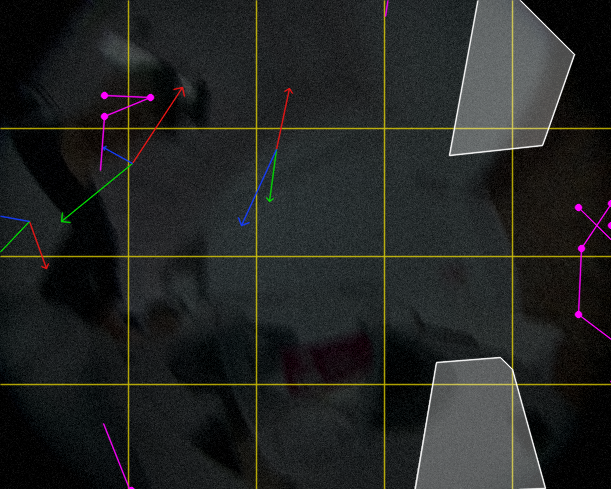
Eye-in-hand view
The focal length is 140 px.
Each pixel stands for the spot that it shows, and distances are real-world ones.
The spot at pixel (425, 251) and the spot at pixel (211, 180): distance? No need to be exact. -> Close to 2625 mm.
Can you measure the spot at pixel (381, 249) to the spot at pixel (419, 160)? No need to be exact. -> approx 610 mm
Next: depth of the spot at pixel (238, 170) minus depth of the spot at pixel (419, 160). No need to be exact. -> The gap is 880 mm.
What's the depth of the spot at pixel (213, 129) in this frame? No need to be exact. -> It's roughly 1531 mm from the lens.
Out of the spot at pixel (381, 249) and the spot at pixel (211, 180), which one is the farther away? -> I'd go with the spot at pixel (211, 180).
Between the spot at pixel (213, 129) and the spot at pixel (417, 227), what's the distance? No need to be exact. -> About 2692 mm apart.
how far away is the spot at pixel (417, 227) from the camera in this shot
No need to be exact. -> Approximately 760 mm.
